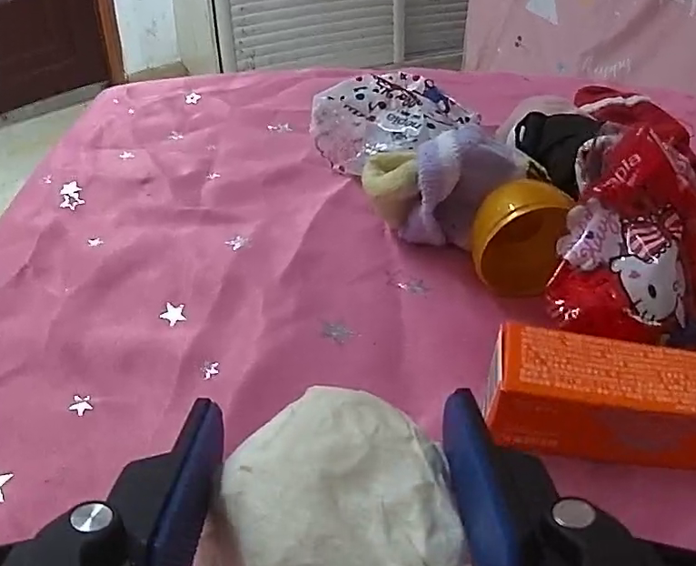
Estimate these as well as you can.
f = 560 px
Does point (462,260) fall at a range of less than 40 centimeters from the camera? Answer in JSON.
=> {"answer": true}
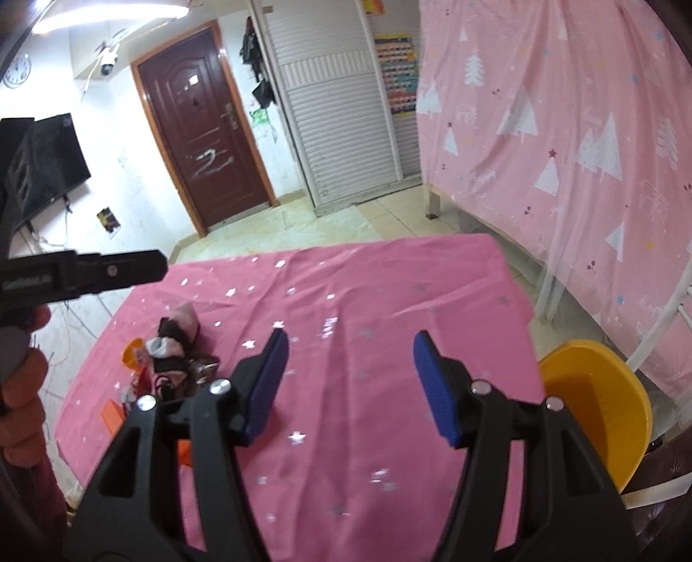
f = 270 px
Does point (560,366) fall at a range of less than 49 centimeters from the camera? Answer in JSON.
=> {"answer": true}
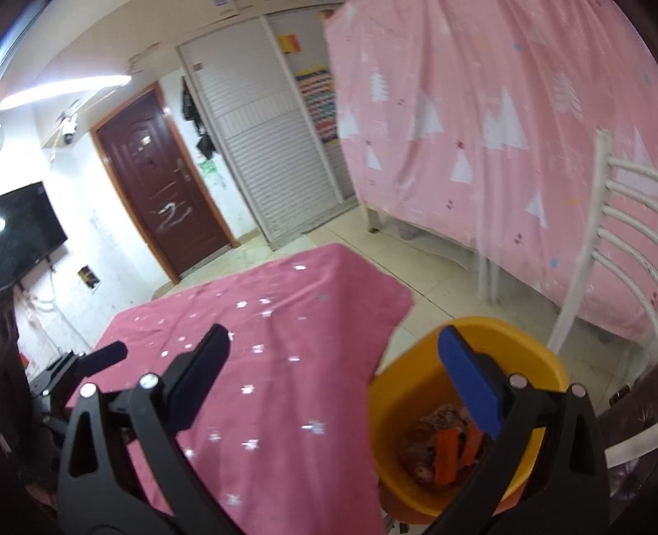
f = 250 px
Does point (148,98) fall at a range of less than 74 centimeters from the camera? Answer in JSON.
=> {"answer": false}
